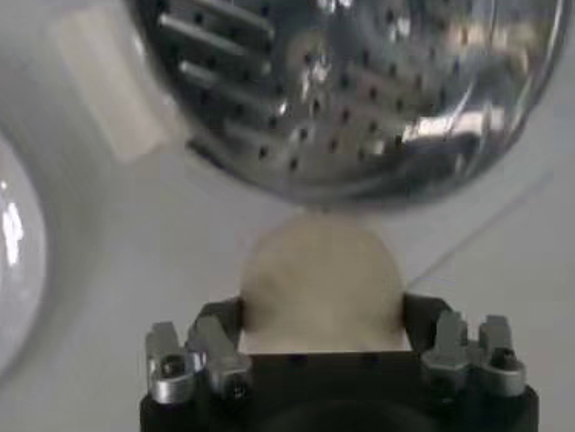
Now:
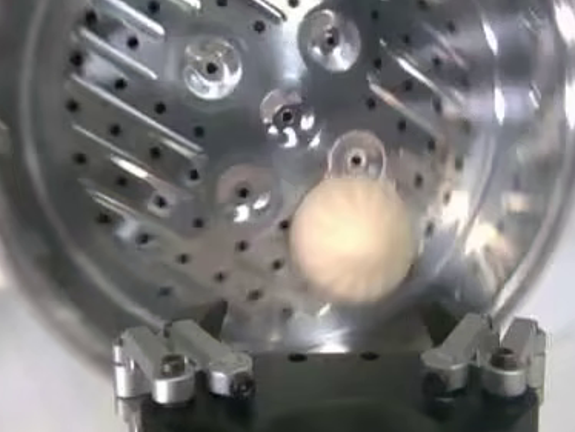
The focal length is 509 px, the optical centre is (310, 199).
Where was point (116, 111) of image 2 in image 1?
[195, 1]
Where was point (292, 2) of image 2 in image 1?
out of view
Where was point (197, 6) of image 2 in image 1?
out of view
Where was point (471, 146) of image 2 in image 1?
out of view
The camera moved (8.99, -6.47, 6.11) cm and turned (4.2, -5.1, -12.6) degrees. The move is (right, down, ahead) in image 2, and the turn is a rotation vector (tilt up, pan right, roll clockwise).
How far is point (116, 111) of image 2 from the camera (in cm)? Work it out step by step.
Same point in image 1: (195, 1)
Lens distortion: small
Corrected for the turn = (195, 1) rotated by (-4.2, 5.1, 12.6) degrees = (284, 30)
Disparity in x = 284 - 116 = 168 px
Pixels from centre = 284 - 310 = -26 px
Depth = (focal length × move right - pixels from centre × move ahead) / disparity = (509 × 8.99 - (-26) × 6.11) / 168 = (4575.91 - (-158.86)) / 168 = 4734.77 / 168 = 28.2 cm
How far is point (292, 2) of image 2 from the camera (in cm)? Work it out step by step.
Same point in image 1: out of view, so can't triangulate
Estimated depth ≈ 29.2 cm
